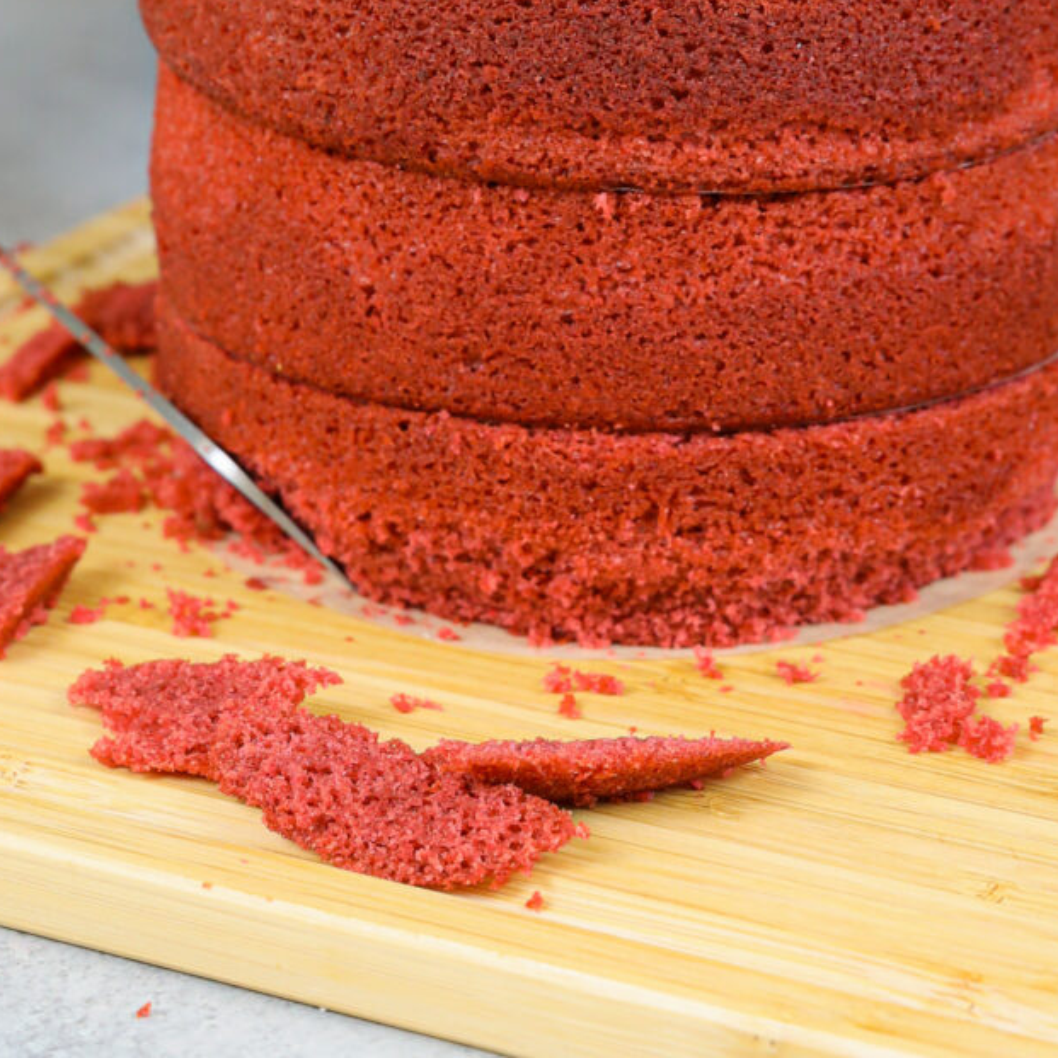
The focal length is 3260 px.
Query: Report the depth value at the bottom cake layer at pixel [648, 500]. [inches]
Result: 25.0
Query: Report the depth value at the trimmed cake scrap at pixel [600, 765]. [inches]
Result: 22.4
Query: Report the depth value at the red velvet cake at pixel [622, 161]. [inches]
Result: 24.0
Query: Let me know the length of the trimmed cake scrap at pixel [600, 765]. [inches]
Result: 2.5
